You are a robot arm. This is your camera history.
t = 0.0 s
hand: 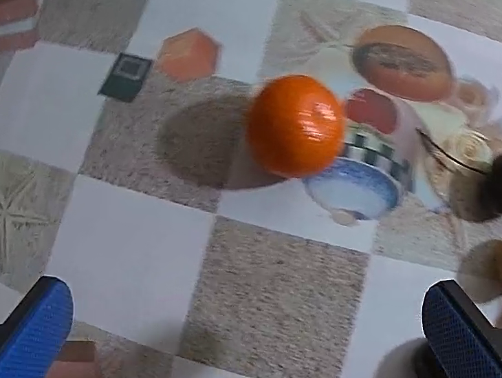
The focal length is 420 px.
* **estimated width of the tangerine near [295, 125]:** 3.7 cm.
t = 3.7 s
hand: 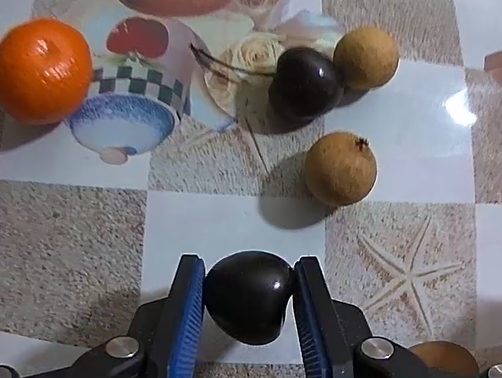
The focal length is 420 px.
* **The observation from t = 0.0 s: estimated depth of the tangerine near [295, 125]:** 15.1 cm.
